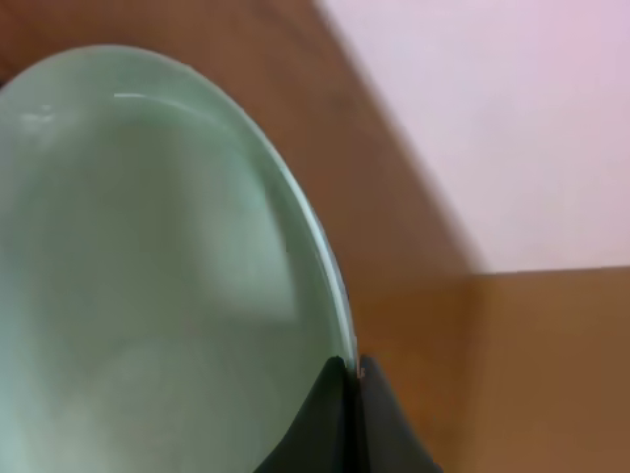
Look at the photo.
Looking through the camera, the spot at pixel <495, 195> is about 0.650 m away.
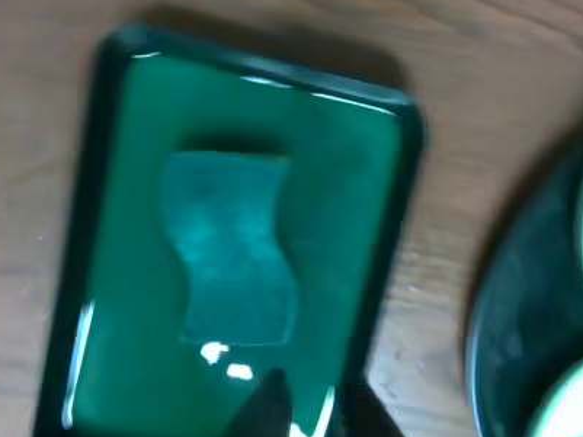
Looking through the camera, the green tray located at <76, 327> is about 0.303 m away.
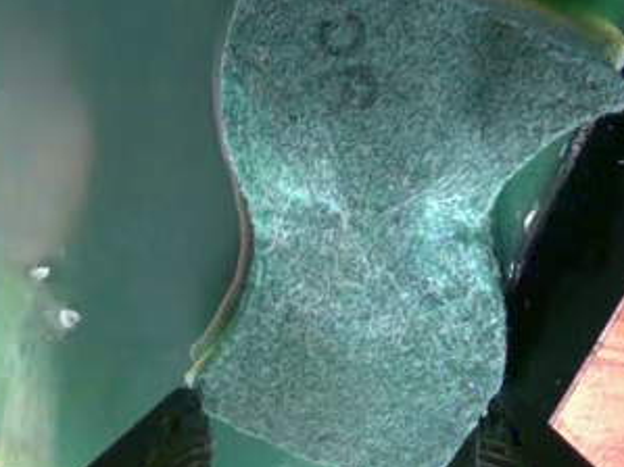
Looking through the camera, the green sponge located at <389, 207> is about 0.129 m away.
